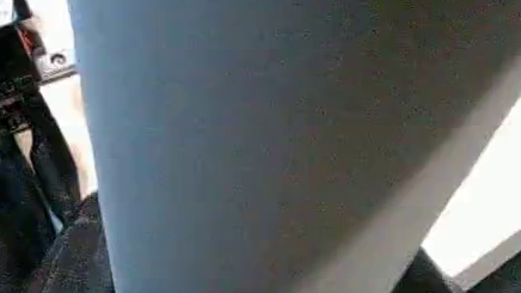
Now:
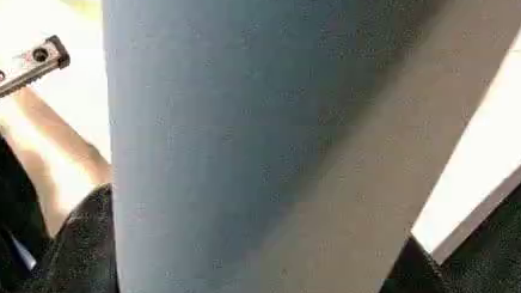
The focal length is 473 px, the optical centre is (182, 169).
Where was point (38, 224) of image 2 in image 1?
[76, 197]
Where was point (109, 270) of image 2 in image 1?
on the gripper
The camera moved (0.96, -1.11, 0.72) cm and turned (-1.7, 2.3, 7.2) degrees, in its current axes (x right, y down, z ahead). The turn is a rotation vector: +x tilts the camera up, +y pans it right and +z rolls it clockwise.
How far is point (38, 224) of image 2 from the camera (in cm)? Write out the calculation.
In image 1: (76, 197)
Lens distortion: small
With the camera's turn undone = (76, 197) rotated by (1.7, -2.3, -7.2) degrees = (60, 198)
Disparity in y = 198 − 224 = -26 px
Pixels from centre = 198 − 169 = 29 px
Depth = (focal length × move down − pixels from centre × move ahead) ÷ disparity = (473 × (-1.11) − 29 × 0.72) ÷ (-26) = (-525.03 − 20.88) ÷ (-26) = -545.91 ÷ (-26) = 21.0 cm
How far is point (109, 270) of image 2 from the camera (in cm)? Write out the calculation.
In image 1: it moves with the camera, so can't triangulate
Estimated depth ≈ 7.7 cm
